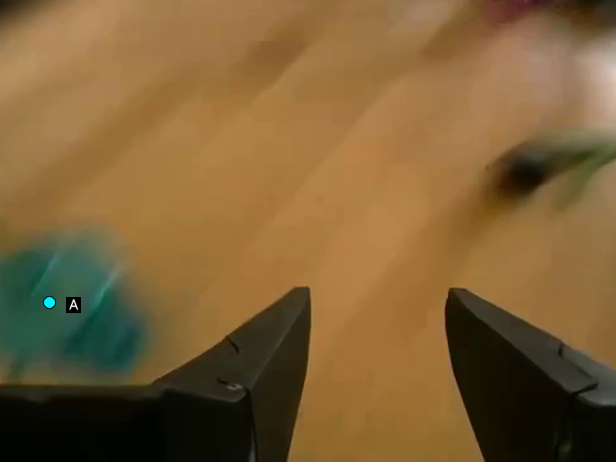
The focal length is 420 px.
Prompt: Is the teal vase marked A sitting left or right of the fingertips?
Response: Left

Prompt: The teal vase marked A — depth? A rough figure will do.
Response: Approximately 197 millimetres

